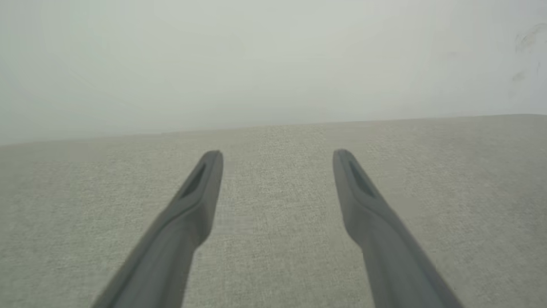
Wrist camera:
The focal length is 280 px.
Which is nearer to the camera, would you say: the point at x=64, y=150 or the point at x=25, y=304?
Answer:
The point at x=25, y=304
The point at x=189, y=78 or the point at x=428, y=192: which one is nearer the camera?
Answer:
The point at x=428, y=192
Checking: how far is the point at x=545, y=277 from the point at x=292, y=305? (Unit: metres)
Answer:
Roughly 0.199 m
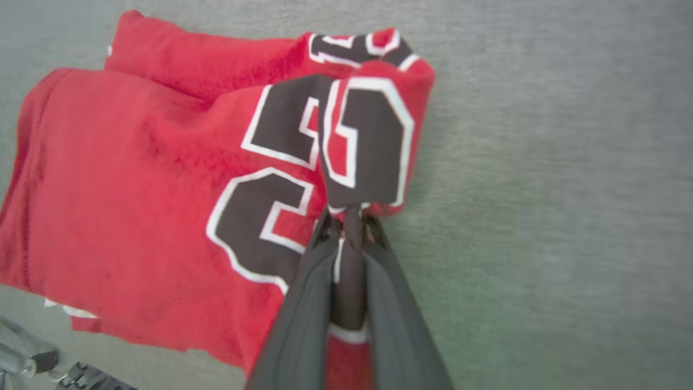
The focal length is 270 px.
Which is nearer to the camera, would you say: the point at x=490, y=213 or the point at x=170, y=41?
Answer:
The point at x=490, y=213
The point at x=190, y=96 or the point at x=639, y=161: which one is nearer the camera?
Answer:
The point at x=639, y=161
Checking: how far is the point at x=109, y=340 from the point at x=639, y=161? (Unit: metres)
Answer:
Roughly 0.289 m
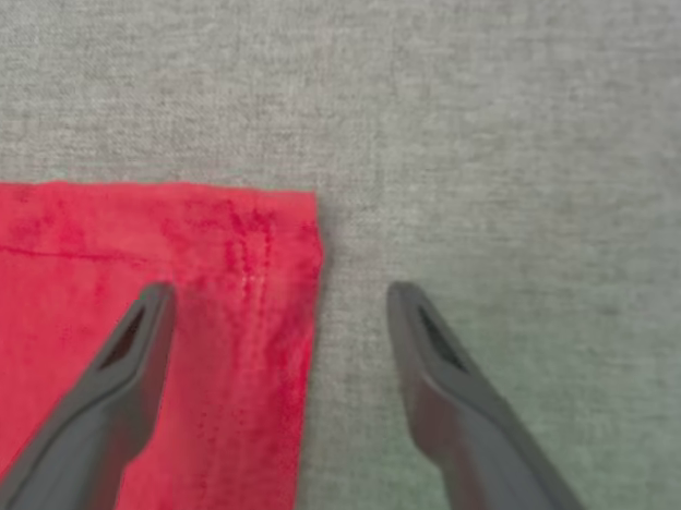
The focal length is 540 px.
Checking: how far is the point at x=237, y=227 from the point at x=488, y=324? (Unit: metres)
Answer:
Roughly 0.056 m
